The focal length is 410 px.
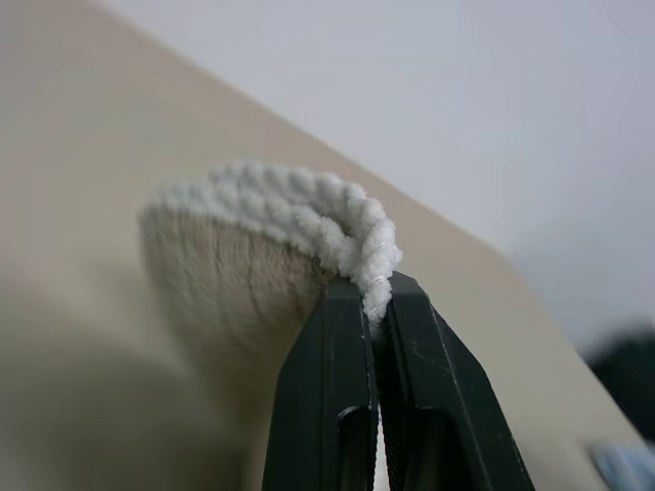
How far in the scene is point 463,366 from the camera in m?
0.065

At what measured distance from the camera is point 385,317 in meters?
0.075

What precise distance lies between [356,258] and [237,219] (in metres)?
0.035

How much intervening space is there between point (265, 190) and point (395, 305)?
0.047m

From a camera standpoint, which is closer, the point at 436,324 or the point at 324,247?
the point at 436,324

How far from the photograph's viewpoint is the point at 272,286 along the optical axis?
10.2 centimetres

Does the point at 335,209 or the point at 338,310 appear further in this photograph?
the point at 335,209

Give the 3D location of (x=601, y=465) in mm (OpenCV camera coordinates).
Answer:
(301, 241, 439)

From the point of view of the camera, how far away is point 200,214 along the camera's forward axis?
0.107m

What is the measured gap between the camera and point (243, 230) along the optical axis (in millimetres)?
103

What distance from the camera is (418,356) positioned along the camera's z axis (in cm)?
6.5

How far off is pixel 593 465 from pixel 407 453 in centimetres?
51.9

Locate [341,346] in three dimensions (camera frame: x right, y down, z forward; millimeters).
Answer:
(2, 16, 66)

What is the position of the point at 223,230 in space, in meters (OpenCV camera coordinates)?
(-0.027, -0.004, 0.105)

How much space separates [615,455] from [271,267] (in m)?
0.521

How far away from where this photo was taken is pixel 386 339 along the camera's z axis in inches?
2.87

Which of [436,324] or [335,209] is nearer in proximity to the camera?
[436,324]

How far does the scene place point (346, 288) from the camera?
0.078 m

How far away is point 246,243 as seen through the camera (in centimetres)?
10.3
